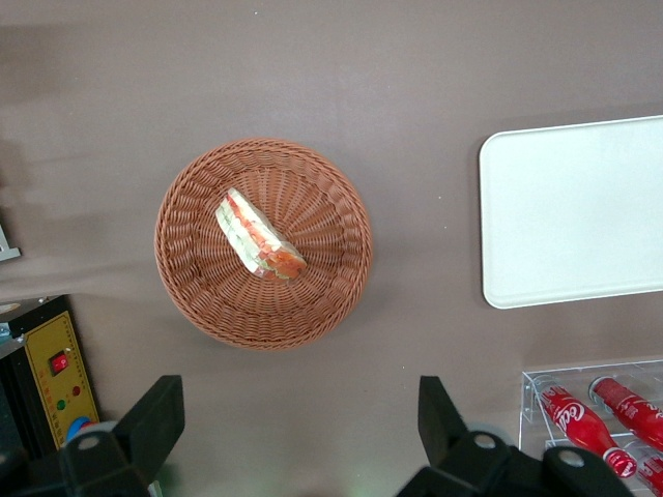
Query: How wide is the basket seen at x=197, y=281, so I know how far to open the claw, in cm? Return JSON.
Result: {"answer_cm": 29.3}
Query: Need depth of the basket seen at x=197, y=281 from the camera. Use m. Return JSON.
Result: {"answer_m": 0.588}
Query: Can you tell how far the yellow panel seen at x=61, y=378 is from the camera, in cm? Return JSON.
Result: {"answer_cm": 56.3}
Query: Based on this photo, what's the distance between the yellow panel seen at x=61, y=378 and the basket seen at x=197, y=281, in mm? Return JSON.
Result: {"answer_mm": 230}
